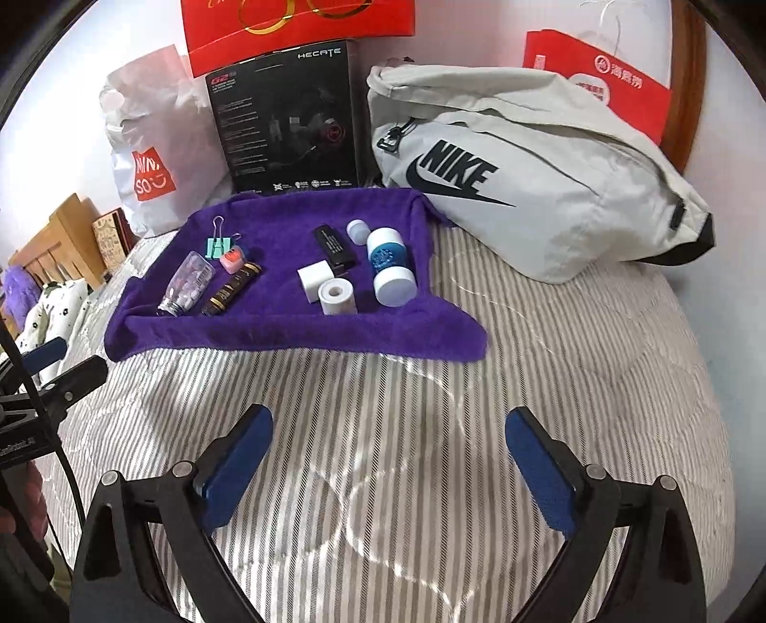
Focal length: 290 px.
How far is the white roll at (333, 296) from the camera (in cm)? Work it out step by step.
True size ≈ 2.9 cm
Edge pixels: (319, 297), (353, 295)
Size in pixels = √((353 − 319)² + (297 − 295)²) = 34 px
Depth = focal length × true size / size in pixels = 290 × 2.9 / 34 = 24.7 cm
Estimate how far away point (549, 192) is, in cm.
21.1
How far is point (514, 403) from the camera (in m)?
0.206
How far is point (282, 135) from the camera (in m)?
0.333
